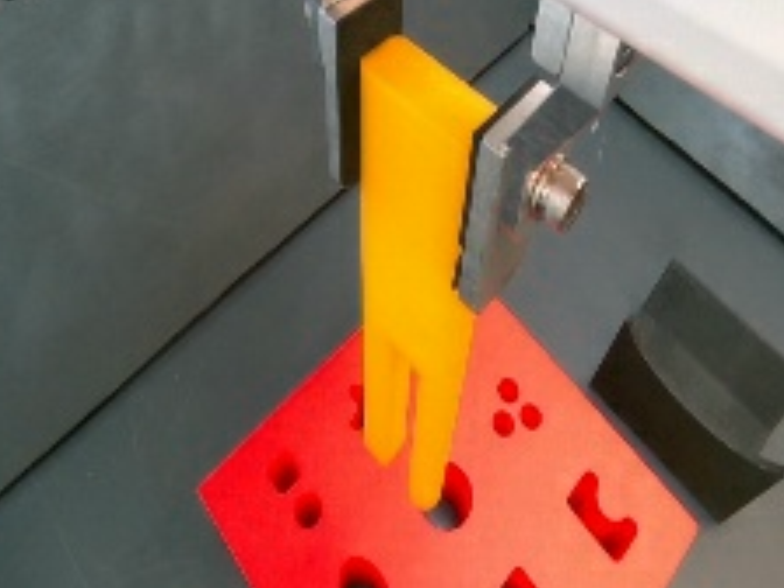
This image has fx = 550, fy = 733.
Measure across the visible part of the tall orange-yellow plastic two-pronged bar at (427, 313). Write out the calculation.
Actual span ≈ 14.4 cm
Edge pixels: (427, 54), (427, 505)
Span in the image = 505 - 54 = 451 px
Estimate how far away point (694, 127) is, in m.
0.539
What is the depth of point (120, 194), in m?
0.402
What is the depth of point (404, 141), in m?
0.137
